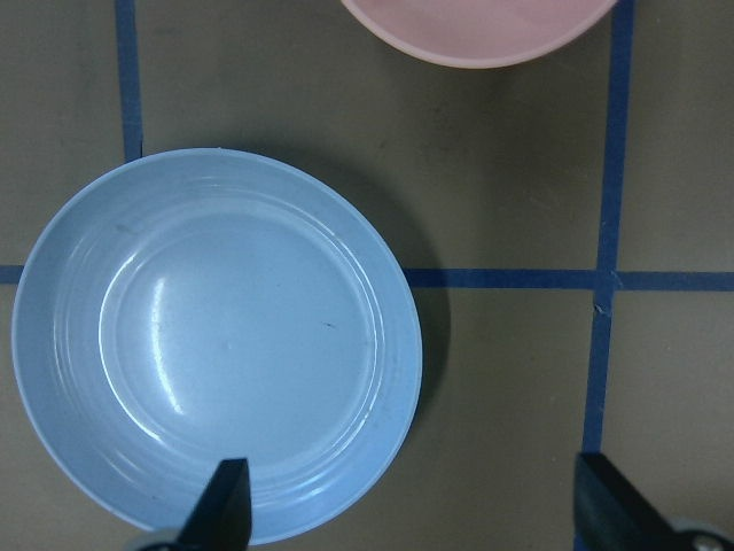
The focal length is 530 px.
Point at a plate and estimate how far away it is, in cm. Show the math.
Pixel: (212, 310)
Endpoints: (12, 317), (420, 369)
Apparent size = √((420 - 12)² + (369 - 317)²) = 411 px
Actual size ≈ 20.0 cm
Depth = focal length · actual size / apparent size = 530 · 20.0 / 411 = 25.8 cm
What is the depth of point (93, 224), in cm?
25.8
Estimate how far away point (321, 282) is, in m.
0.27
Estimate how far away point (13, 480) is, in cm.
29.7
